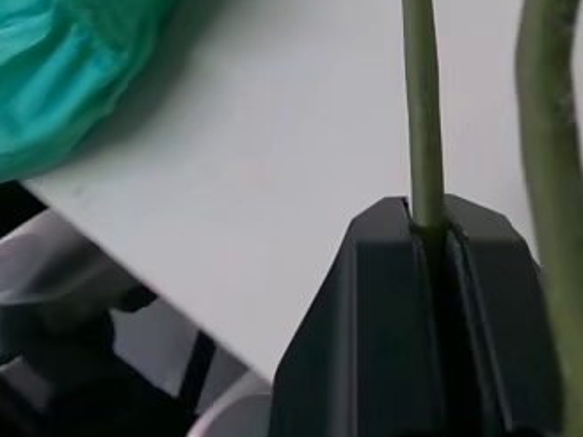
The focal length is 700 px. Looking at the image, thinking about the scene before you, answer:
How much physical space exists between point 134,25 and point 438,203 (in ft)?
0.410

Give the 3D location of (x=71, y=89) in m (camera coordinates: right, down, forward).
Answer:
(-0.058, -0.034, 0.189)

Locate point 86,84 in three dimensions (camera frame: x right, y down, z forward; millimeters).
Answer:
(-54, -36, 187)

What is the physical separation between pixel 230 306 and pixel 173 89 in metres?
0.063

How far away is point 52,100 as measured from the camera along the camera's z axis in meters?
0.192

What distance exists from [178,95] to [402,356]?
0.150m

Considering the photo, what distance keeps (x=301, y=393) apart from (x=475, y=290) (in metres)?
0.019

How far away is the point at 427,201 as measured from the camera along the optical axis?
0.265ft

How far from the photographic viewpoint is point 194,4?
0.638ft

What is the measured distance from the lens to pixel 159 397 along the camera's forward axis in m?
0.373

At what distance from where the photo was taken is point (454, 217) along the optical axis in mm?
78

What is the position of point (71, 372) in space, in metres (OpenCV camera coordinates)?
(-0.105, 0.074, 0.357)

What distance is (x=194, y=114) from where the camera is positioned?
0.640 feet

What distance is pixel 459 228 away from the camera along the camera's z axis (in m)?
0.076

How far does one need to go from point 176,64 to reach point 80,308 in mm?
280

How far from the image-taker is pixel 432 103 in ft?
0.261

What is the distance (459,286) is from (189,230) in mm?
135

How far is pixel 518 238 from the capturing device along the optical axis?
0.073 m
